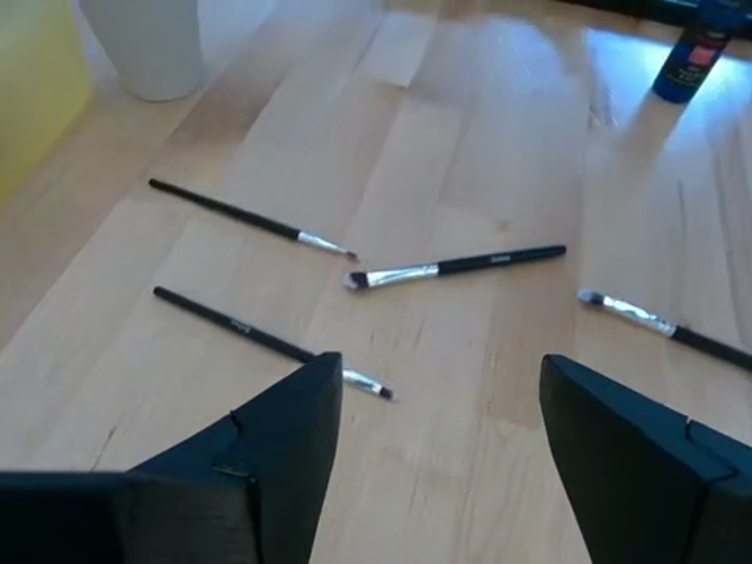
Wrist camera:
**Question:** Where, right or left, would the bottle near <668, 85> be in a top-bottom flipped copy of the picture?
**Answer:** right

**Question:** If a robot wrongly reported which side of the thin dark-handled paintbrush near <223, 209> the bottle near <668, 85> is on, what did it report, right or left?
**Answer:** left

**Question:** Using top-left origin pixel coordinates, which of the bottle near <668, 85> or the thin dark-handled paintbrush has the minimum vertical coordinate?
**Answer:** the bottle

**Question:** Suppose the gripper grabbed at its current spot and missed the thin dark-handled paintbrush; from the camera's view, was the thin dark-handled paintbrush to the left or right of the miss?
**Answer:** left

